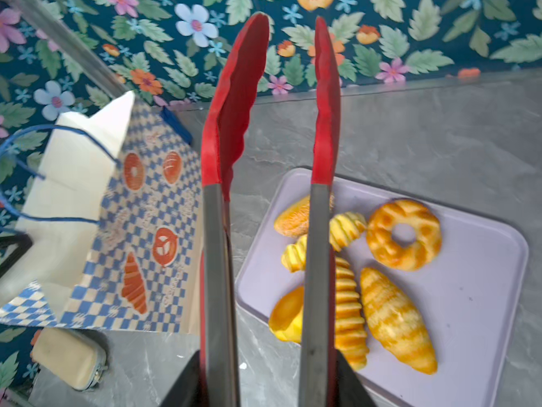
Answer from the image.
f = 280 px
1. What distance lies between the tray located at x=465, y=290 and the tips of the gripper?
A. 15.8 inches
B. 2.4 inches
C. 8.4 inches
D. 4.5 inches
A
2. Is the croissant located at x=396, y=325 to the gripper's left or to its right?
A. right
B. left
A
3. Tool tip moves 10 inches along its heading. Still short of the croissant located at x=396, y=325 afterwards?
A. No
B. Yes
A
